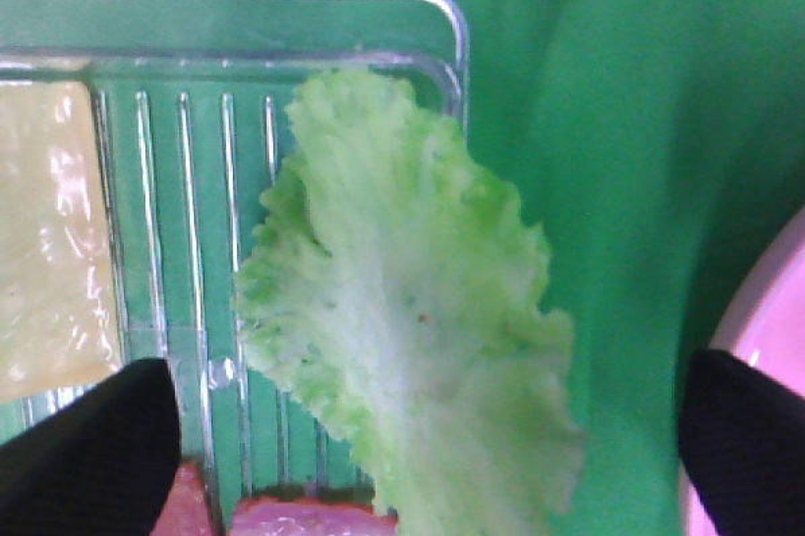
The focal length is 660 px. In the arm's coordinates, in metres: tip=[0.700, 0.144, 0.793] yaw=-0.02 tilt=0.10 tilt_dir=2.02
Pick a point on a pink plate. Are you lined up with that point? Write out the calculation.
Pink plate: at (794, 313)
Going straight down, the gripper lands at: (428, 394)
Error right in the picture ≈ 0.089 m
Error up in the picture ≈ 0.001 m
Picture right, in the arm's axes = (cos(yaw), sin(yaw)) = (cos(-0.02), sin(-0.02)) = (1.000, -0.020)
Picture up, in the arm's axes = (-sin(yaw), cos(yaw)) = (0.020, 1.000)
Move = error right × picture right + error up × picture up = 0.089 × (1.000, -0.020) + 0.001 × (0.020, 1.000) = (0.089, -0.001) m
Goal = tip + move = (0.700, 0.144) + (0.089, -0.001) = (0.789, 0.143) m
Length of the move = √(0.089² + (-0.001)²) = 0.089 m
Lined up (within 0.02 m)? 0.089 ≥ 0.02, so no
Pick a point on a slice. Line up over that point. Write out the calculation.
Slice: at (58, 303)
Going straight down, the gripper lands at: (428, 394)
Error right in the picture ≈ -0.099 m
Error up in the picture ≈ -0.007 m, ignoring height (the point only appears above the landing spot because of the viewpoint)
Picture right, in the arm's axes = (cos(yaw), sin(yaw)) = (cos(-0.02), sin(-0.02)) = (1.000, -0.020)
Picture up, in the arm's axes = (-sin(yaw), cos(yaw)) = (0.020, 1.000)
Move = error right × picture right + error up × picture up = -0.099 × (1.000, -0.020) + (-0.007) × (0.020, 1.000) = (-0.099, -0.005) m
Goal = tip + move = (0.700, 0.144) + (-0.099, -0.005) = (0.601, 0.139) m
Length of the move = √((-0.099)² + (-0.005)²) = 0.099 m
Lined up already (within 0.02 m)? 0.099 ≥ 0.02, so no
